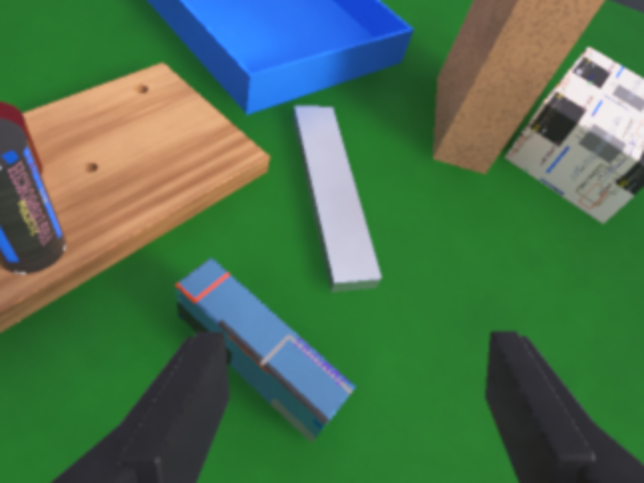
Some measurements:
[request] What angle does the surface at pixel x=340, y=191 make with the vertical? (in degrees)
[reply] 90°.
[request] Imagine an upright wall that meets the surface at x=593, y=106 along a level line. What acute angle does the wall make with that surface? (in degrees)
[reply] 90°.
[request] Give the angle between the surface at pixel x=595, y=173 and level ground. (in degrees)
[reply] 90°.
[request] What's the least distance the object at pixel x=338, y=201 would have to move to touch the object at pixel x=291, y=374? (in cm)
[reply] 3.5 centimetres.
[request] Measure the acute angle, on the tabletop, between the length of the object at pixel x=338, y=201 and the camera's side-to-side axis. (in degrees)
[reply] 79°.
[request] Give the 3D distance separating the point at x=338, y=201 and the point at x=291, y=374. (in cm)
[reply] 9.3 centimetres.
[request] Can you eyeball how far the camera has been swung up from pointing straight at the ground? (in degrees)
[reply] 35°.
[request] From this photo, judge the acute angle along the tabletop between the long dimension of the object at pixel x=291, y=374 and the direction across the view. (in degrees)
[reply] 40°.
